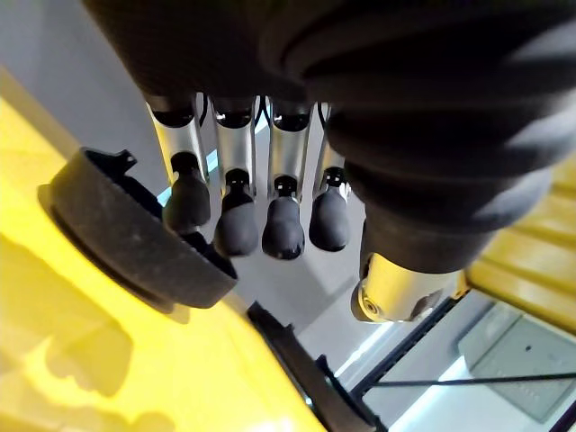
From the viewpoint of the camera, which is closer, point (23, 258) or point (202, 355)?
point (23, 258)

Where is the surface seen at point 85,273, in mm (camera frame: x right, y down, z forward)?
(-97, 22, 126)

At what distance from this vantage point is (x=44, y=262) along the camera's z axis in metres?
0.11

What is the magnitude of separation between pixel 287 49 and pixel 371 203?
0.139ft

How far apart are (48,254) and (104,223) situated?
0.117ft

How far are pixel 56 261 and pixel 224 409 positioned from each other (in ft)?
0.35

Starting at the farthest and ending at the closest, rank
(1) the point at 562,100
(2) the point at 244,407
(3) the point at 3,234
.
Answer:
(2) the point at 244,407, (3) the point at 3,234, (1) the point at 562,100

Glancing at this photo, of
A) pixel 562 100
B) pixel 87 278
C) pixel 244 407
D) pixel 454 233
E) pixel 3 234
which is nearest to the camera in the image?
pixel 562 100

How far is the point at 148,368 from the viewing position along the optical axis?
0.383 feet

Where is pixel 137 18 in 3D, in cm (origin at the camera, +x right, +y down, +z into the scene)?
(-3.4, -4.4, 5.7)

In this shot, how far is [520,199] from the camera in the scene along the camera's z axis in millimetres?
64

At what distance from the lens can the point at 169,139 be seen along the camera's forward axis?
0.12m

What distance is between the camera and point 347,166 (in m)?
0.08

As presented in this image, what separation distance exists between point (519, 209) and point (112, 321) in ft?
0.50

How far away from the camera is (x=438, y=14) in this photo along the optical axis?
0.04 meters

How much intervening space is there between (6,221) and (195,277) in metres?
0.10

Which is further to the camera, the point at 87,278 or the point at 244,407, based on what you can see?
the point at 244,407

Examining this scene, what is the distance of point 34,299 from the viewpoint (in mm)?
90

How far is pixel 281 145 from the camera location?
0.446ft

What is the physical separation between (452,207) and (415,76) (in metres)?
0.03

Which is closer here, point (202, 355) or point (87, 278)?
point (87, 278)

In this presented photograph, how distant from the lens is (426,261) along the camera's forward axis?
9.2 cm

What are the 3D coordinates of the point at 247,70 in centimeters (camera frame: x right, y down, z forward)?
(-1.2, -3.9, 6.7)
